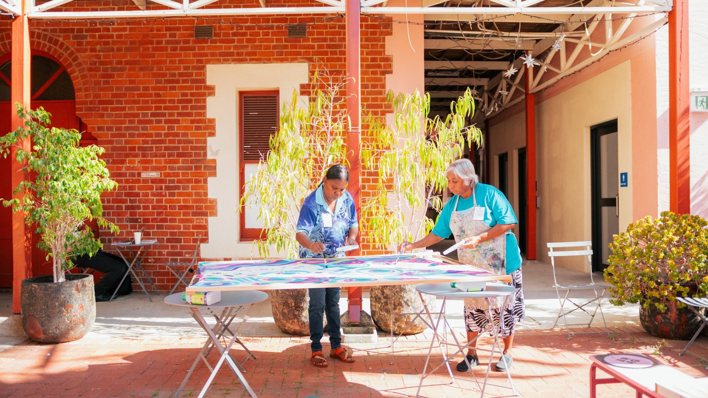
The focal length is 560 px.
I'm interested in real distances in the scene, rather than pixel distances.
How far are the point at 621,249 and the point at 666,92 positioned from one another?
2507mm

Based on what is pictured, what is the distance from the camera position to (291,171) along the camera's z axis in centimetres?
504

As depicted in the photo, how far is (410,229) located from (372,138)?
174cm

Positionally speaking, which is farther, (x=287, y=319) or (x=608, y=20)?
(x=608, y=20)

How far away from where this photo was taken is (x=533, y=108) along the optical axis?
33.9ft

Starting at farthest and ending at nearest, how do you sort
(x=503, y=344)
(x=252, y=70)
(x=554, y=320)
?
1. (x=252, y=70)
2. (x=554, y=320)
3. (x=503, y=344)

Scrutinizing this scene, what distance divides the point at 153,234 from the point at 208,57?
2.32 meters

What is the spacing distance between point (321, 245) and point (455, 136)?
1.89 metres

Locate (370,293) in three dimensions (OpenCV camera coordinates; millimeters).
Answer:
(168, 988, 5820)

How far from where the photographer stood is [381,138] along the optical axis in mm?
5094

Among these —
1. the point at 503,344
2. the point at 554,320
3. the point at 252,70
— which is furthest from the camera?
the point at 252,70

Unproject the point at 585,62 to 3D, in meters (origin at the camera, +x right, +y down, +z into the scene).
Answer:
(3.33, -1.96, 8.03)

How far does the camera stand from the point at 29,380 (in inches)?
154

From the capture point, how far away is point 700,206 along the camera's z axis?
614 cm

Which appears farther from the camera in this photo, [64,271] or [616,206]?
[616,206]

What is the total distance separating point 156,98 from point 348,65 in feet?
10.2

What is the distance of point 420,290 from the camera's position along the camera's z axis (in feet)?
12.1

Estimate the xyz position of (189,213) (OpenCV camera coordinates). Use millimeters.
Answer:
(-2051, 182, 6957)

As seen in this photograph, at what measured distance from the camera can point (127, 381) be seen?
3873mm

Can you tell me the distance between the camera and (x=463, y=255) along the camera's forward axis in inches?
162

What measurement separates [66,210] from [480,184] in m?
3.53

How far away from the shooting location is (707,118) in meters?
6.04
